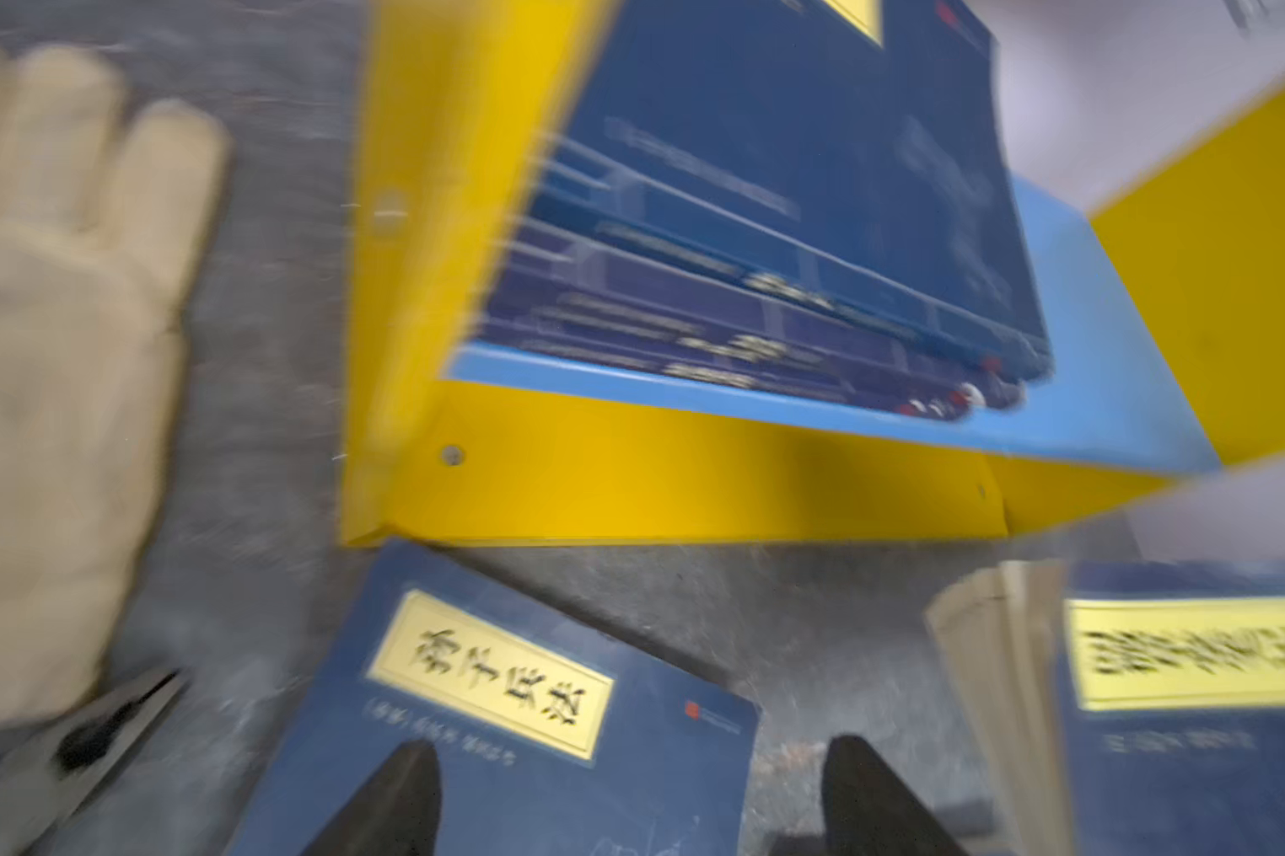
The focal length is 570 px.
With the wrist camera held in place, toward which side should the cream glove @ <6, 235> be moved to centre it horizontally in the image?
A. right
B. left
Answer:
A
Look at the cream glove @ <6, 235>: is the label @ <450, 660> to its left or its right in the photo?
A. right
B. left
Answer:
A
For reaching the label @ <450, 660>, does the cream glove @ <6, 235> go up or down in the picture?
A. up
B. down
Answer:
B
